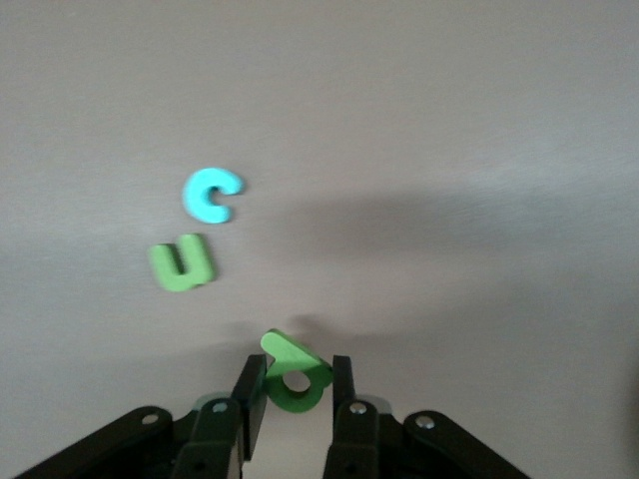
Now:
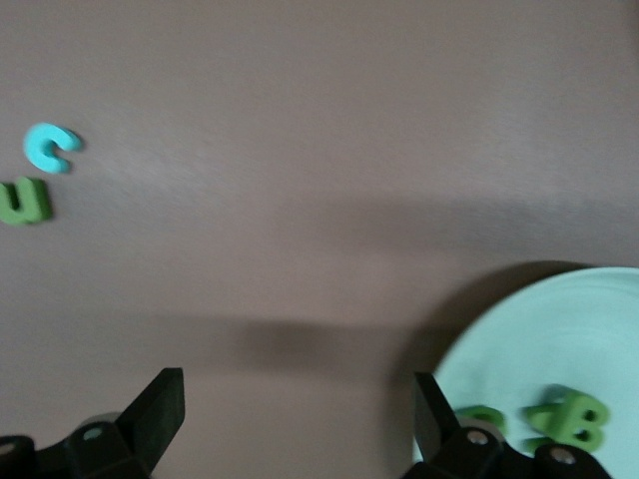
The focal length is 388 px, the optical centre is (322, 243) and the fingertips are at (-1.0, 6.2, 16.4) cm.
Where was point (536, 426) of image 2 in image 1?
out of view
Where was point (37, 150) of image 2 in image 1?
[199, 200]
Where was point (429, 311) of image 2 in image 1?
out of view
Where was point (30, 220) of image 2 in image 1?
[198, 282]
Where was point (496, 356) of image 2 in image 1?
out of view
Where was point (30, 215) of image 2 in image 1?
[197, 277]
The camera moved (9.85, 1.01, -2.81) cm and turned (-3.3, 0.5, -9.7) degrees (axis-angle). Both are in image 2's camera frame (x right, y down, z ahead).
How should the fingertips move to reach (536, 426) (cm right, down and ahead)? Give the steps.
In image 1: out of view, so can't triangulate
Depth by eye ≈ 22.3 cm
Right of the camera = (x - centre x) × depth / focal length = (536 - 322) × 22.3 / 388 = 12.3 cm
Down from the camera = (y - centre y) × depth / focal length = (426 - 243) × 22.3 / 388 = 10.5 cm
Offset = (right, down, depth) - fingertips = (12.3, 10.5, 22.3) - (-1.0, 6.2, 16.4) = (13.3, 4.3, 5.9) cm
Between the fingers? no
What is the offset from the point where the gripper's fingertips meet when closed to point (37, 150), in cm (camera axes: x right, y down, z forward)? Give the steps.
In image 1: (199, 200)
Lens distortion: small
Corrected for the turn = (199, 200) rotated by (3.3, -0.5, 9.7) degrees = (205, 156)
Disparity in x = 205 - 37 = 168 px
Pixels from centre = 205 - 322 = -117 px
Depth = (focal length × move right - pixels from centre × move ahead) / disparity = (388 × 9.85 - (-117) × (-2.81)) / 168 = (3821.8 - 328.77) / 168 = 3493.03 / 168 = 20.8 cm
Right of the camera ≈ -15.5 cm
Down from the camera ≈ -5.1 cm
Offset = (right, down, depth) - fingertips = (-15.5, -5.1, 20.8) - (-1.0, 6.2, 16.4) = (-14.5, -11.3, 4.4) cm
Between the fingers? no
